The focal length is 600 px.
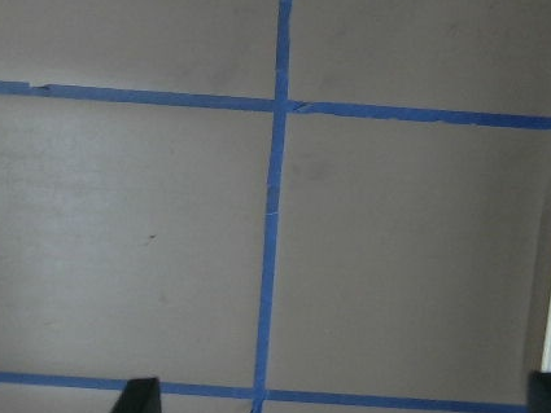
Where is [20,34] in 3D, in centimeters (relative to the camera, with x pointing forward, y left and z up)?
(45.1, 19.1, 12.9)

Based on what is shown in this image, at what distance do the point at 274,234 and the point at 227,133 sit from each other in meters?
0.09

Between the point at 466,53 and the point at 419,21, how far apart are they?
1.69 inches

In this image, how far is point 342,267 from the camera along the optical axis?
0.48m

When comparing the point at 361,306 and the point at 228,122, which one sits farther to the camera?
the point at 361,306

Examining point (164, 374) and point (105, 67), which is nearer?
point (105, 67)

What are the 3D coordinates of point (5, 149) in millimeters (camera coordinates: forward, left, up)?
(472, 209, 44)

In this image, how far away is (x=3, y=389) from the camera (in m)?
0.52

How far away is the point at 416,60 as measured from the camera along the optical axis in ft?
1.46

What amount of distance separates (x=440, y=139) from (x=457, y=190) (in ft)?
0.14

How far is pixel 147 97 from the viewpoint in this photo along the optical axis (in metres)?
0.46

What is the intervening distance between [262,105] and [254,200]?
74mm

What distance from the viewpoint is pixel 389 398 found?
51.1cm

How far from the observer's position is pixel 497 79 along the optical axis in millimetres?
445

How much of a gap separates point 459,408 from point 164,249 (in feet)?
0.92

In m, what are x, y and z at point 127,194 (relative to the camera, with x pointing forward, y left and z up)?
(0.478, 0.116, 0.009)

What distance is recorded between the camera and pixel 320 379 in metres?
0.51

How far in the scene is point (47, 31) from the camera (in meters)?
0.45

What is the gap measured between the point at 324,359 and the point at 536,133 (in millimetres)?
247

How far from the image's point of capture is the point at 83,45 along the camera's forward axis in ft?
1.48

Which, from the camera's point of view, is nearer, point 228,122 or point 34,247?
point 228,122
